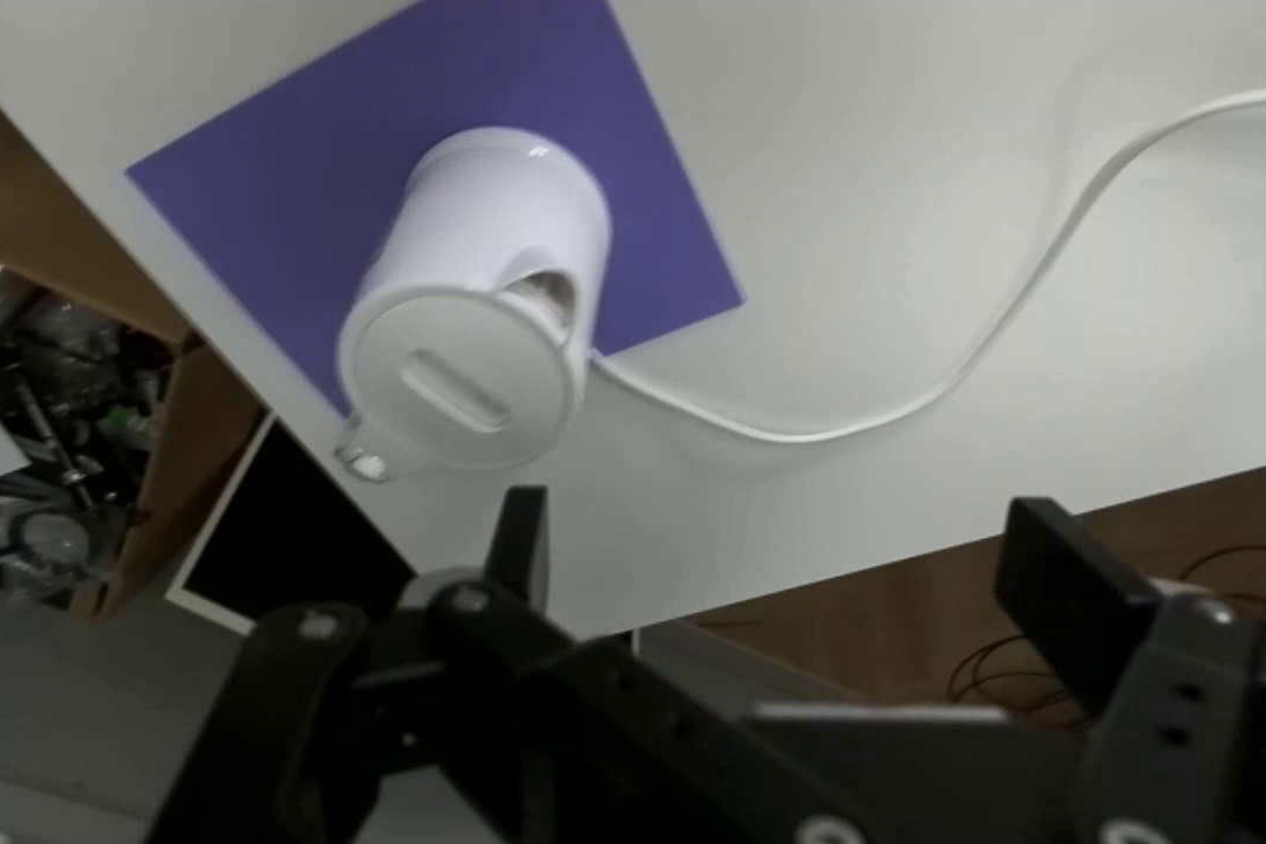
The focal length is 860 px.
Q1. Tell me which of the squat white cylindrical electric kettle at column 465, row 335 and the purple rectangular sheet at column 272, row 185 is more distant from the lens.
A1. purple rectangular sheet

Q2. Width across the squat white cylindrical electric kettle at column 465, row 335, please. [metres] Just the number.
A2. 0.115

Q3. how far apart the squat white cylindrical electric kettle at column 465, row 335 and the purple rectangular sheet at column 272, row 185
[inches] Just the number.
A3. 9.6

